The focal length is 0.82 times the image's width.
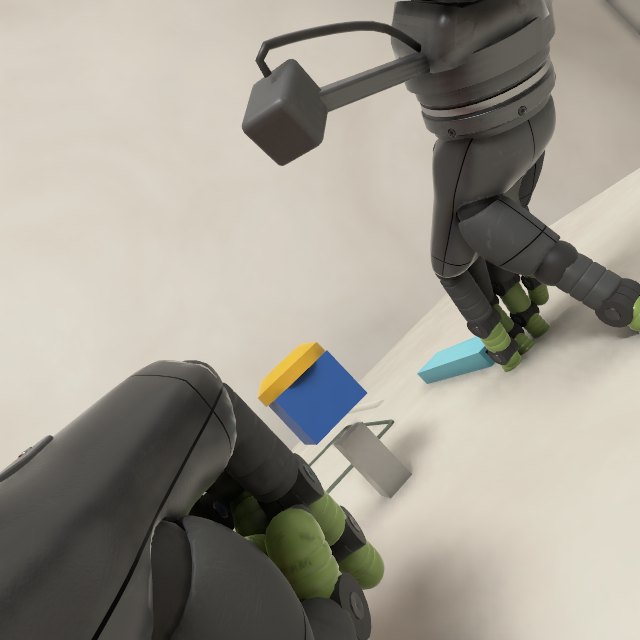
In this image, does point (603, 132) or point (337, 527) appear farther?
point (603, 132)

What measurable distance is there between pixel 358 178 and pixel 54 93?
0.681 metres

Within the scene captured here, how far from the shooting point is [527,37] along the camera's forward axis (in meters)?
0.207

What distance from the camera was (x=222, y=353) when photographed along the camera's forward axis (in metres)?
1.081

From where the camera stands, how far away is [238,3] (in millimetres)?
1272

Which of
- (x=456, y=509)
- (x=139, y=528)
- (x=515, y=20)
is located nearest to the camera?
(x=139, y=528)

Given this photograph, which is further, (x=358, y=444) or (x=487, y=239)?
(x=358, y=444)

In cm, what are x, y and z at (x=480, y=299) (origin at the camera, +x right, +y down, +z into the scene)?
(9.8, -1.3, 32.5)

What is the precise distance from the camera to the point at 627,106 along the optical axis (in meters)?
1.434

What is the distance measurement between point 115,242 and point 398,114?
28.58 inches

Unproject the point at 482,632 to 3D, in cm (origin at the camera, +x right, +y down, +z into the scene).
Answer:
(5.0, 9.6, 16.3)

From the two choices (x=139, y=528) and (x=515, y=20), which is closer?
(x=139, y=528)

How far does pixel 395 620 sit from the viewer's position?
8.18 inches

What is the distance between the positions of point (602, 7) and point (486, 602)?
1802 mm

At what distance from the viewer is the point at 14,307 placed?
1.024 m

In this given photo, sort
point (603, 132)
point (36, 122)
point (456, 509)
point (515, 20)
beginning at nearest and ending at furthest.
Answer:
point (515, 20) → point (456, 509) → point (36, 122) → point (603, 132)

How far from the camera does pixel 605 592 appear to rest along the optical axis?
0.139 metres

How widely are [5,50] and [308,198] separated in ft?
2.349

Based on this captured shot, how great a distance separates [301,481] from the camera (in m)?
0.155

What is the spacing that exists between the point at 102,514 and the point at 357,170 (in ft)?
3.995

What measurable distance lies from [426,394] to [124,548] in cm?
41.4

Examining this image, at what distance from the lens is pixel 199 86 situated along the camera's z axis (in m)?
1.204

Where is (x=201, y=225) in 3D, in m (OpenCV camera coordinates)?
(-0.253, -0.201, 1.132)
